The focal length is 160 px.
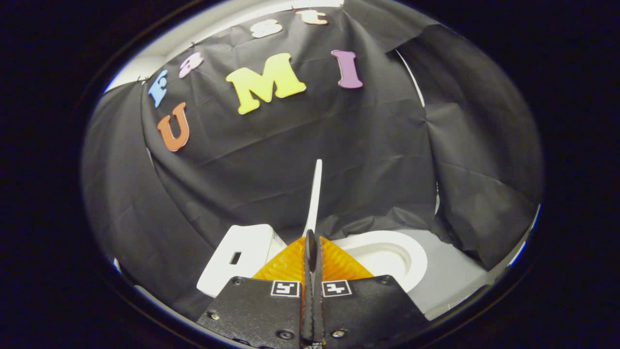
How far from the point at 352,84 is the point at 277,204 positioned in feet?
3.27

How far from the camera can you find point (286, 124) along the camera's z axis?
32.06 inches

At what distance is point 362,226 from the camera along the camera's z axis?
116.1 cm

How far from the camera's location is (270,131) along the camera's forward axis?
0.82 m

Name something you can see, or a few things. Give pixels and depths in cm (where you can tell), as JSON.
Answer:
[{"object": "toilet bowl", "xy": [387, 257]}, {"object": "black cloth wall", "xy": [291, 160], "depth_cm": 91.1}, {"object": "toilet lid", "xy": [316, 196]}]

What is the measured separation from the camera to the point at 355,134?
863 mm

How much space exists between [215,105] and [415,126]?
124.8 cm

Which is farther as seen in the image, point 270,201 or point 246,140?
point 270,201

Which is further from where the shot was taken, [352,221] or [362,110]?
[352,221]

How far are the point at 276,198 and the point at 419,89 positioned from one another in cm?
121.5

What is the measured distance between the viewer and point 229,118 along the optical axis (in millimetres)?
759

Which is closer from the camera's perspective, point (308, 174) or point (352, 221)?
point (308, 174)

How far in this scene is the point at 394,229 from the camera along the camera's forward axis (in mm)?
1045

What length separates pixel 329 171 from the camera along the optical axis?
96.9 centimetres

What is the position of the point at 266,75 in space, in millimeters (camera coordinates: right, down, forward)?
(-268, -642, 655)

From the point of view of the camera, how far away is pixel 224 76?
622mm

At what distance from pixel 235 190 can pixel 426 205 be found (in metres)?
1.43

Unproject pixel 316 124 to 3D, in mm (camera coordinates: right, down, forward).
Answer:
(12, -333, 828)
